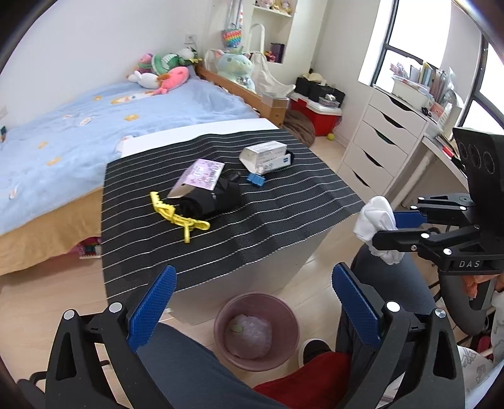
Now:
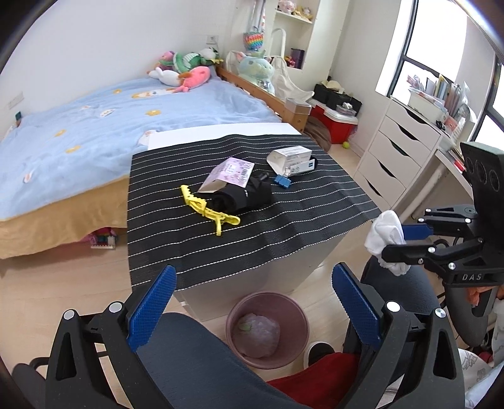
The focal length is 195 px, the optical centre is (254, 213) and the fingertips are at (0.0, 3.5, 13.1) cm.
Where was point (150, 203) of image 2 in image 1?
[122, 212]
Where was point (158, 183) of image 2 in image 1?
[131, 191]
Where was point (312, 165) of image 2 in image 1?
[288, 160]
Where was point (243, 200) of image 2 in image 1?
[211, 204]
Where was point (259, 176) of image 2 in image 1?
[229, 177]
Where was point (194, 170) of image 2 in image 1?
[166, 175]
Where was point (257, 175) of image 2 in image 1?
[227, 175]
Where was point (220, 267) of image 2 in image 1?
[189, 276]
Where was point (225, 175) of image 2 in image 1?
[192, 178]
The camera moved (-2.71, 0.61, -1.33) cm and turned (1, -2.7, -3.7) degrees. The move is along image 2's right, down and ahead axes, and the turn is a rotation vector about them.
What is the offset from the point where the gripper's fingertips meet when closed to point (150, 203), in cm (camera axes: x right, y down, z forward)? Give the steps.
In image 1: (122, 212)
Lens distortion: too large to triangulate
Estimated depth ~ 26.2 cm
Right of the camera ~ -15.7 cm
Down from the camera ~ -1.5 cm
Offset = (right, down, depth) - fingertips = (-15.7, -1.5, 26.2) - (0.0, 3.5, 13.1) = (-15.7, -5.0, 13.1) cm
Would the fingertips close on that exact spot? no
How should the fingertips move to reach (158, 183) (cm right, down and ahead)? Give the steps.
In image 1: (131, 191)
Lens distortion: too large to triangulate
Estimated depth ~ 29.1 cm
Right of the camera ~ -15.8 cm
Down from the camera ~ -4.9 cm
Offset = (right, down, depth) - fingertips = (-15.8, -4.9, 29.1) - (0.0, 3.5, 13.1) = (-15.8, -8.4, 16.0) cm
Would the fingertips close on that exact spot? no
